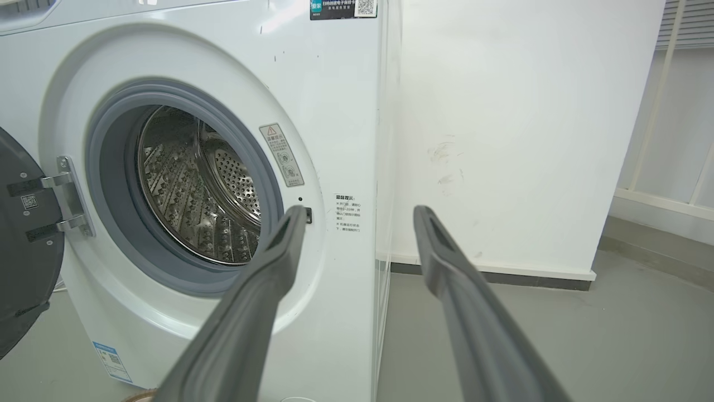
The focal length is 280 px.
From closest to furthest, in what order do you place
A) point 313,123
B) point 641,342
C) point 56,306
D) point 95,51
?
1. point 313,123
2. point 95,51
3. point 641,342
4. point 56,306

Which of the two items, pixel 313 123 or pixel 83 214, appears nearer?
pixel 313 123

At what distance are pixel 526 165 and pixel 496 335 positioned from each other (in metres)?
0.94

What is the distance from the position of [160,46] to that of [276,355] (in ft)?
1.56

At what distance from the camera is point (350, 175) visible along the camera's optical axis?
12.44 inches

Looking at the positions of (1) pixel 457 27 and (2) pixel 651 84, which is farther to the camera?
(2) pixel 651 84

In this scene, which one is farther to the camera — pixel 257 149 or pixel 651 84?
pixel 651 84

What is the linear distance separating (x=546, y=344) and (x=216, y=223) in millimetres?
971

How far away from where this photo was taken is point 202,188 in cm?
78.5

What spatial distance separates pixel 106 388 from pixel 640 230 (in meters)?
1.96

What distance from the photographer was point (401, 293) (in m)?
0.96

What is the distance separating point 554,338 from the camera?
74.9 centimetres

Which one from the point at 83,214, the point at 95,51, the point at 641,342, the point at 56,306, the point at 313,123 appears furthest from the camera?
the point at 56,306

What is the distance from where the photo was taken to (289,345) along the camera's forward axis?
43.3 cm

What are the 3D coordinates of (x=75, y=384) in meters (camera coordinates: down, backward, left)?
(0.439, -0.602, 0.661)

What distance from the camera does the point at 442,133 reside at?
879 mm

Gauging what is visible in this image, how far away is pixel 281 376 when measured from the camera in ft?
1.53

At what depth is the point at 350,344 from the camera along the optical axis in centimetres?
40.7

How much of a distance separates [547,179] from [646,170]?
721mm

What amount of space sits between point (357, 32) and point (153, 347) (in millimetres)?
640

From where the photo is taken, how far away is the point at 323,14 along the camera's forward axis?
0.27 metres

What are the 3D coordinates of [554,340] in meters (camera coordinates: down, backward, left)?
(0.393, -0.738, -0.558)

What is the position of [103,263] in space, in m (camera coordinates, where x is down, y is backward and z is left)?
(0.117, -0.485, 0.459)
